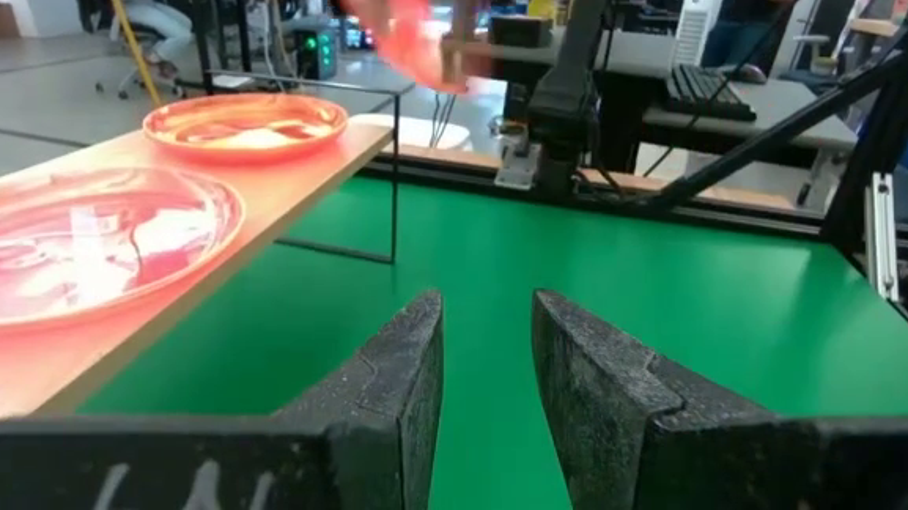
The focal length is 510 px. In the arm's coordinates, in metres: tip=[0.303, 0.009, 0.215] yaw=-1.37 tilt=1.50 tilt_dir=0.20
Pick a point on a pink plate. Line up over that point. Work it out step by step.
Pink plate: pixel (79, 243)
Going straight down, the gripper lands: below the picture
Gap right in the picture ≈ -0.198 m
Gap up in the picture ≈ 0.144 m
Picture right, in the arm's axes = (cos(yaw), sin(yaw)) = (cos(-1.37), sin(-1.37)) = (0.199, -0.980)
Picture up, in the arm's axes = (-sin(yaw), cos(yaw)) = (0.980, 0.199)
Move = gap right × picture right + gap up × picture up = -0.198 × (0.199, -0.980) + 0.144 × (0.980, 0.199) = (0.102, 0.223) m
New position = tip + move = (0.303, 0.009) + (0.102, 0.223) = (0.405, 0.232) m
Distance to move = √(0.102² + 0.223²) = 0.245 m
Already lined up (within 0.02 m)? 0.245 ≥ 0.02, so no
